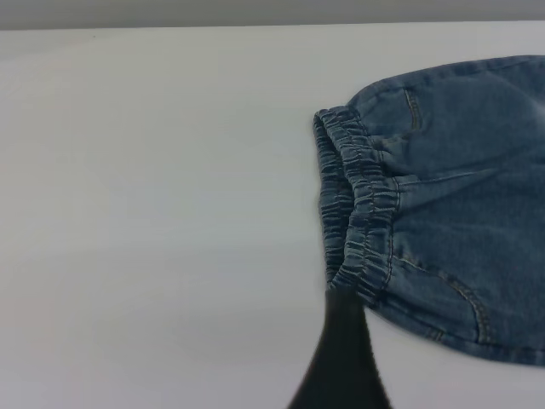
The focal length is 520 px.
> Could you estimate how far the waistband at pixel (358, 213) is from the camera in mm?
From the lens, the waistband at pixel (358, 213) is about 495 mm away.
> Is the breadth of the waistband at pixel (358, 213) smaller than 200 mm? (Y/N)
Y.
